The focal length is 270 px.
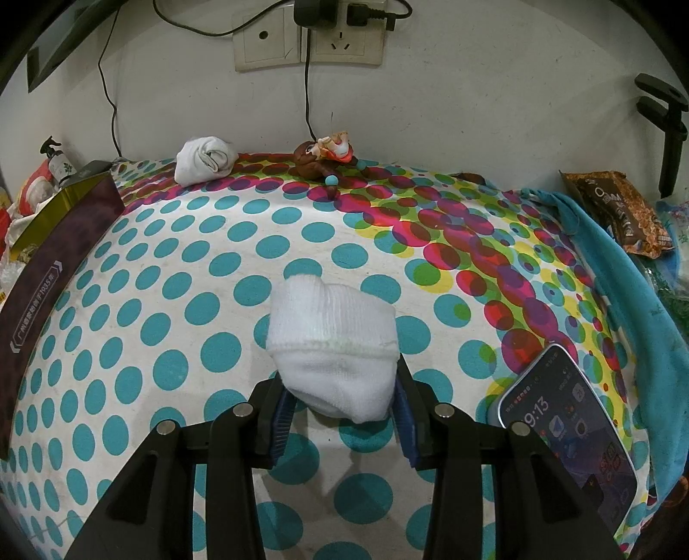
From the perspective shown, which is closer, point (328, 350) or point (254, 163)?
point (328, 350)

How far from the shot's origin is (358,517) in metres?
0.082

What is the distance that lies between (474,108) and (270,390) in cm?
30.5

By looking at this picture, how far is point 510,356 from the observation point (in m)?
0.130

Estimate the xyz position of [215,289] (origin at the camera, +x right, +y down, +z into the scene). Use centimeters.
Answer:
(-8.2, -0.2, 15.6)

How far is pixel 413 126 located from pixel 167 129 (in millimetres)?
352

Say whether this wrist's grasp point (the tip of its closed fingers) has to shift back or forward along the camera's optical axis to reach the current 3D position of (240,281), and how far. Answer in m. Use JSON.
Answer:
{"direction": "forward", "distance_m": 0.031}

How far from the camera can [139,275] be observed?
16.2 centimetres

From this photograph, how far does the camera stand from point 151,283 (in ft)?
0.518

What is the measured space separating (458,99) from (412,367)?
0.264m

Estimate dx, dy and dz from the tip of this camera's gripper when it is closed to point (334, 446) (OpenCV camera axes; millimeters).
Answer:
(-5, 31, -27)

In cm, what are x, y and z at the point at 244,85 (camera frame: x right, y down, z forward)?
(-11.8, -24.7, 22.8)

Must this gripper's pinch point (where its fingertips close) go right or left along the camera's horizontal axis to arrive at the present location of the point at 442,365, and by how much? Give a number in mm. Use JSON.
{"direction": "right", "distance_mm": 50}

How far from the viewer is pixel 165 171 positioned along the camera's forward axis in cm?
28.2

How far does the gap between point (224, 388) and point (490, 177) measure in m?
0.332

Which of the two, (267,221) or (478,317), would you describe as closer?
(478,317)

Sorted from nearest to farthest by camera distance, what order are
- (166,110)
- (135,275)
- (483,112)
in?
1. (135,275)
2. (483,112)
3. (166,110)

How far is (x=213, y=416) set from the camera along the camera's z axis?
0.107 metres

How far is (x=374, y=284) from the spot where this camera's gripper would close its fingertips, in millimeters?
56

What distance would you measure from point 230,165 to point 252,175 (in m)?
0.029

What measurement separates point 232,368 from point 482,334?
0.140 metres

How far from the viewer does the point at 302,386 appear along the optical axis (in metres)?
0.078

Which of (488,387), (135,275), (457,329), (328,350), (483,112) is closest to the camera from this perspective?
(328,350)

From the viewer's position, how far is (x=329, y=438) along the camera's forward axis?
105mm

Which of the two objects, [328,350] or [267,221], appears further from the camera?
[267,221]

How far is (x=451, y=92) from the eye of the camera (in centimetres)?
19.9

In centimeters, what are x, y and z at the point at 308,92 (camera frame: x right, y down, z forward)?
(-3.9, -22.1, 23.1)
